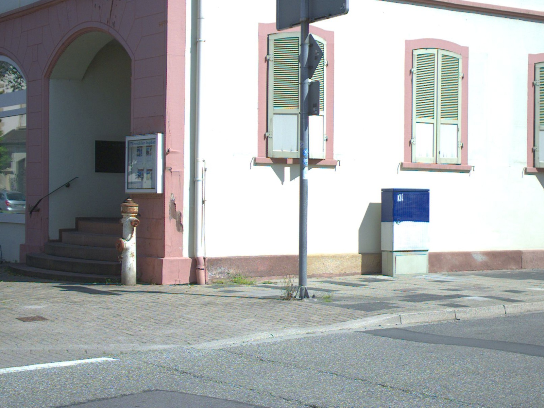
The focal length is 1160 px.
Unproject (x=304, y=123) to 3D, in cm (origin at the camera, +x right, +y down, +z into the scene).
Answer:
(49, -120, 1749)

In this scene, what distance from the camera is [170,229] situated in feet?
54.5

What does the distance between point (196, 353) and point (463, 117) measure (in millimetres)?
9617

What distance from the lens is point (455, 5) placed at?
19.3 metres

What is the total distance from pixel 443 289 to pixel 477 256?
3059 mm

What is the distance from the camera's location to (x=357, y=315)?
1353cm

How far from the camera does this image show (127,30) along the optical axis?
58.2 feet

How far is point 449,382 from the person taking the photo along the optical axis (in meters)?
9.57

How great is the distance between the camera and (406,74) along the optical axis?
18.8 metres

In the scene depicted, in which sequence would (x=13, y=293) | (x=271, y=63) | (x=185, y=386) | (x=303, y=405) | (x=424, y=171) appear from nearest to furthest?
(x=303, y=405) < (x=185, y=386) < (x=13, y=293) < (x=271, y=63) < (x=424, y=171)

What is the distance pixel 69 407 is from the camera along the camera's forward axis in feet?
27.4

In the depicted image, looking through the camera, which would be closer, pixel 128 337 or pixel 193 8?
pixel 128 337

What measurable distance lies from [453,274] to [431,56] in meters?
3.62

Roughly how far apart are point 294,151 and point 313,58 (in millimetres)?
3123

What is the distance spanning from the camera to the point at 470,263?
19539mm

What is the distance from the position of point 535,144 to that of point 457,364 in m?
10.6

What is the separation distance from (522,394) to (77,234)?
1230 cm

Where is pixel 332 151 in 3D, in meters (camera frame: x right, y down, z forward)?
(0.94, -0.80, 17.95)

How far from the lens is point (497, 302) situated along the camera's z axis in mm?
15252

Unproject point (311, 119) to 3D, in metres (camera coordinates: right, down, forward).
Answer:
(0.59, -1.26, 17.51)

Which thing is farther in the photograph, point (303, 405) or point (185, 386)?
point (185, 386)

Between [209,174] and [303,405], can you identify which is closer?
[303,405]

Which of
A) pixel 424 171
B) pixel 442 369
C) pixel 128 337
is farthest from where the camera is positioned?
pixel 424 171
